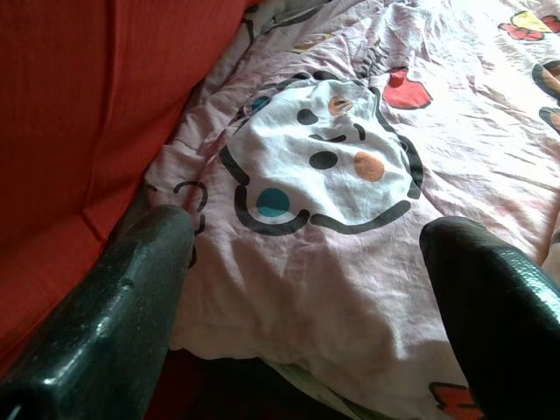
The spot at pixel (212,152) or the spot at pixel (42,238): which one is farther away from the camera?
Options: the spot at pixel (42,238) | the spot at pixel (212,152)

the spot at pixel (212,152)

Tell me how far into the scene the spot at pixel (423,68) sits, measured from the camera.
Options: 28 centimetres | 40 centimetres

40 centimetres

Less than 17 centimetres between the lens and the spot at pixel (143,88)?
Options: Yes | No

No

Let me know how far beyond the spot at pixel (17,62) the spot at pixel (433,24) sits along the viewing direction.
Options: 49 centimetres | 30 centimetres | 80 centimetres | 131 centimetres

30 centimetres

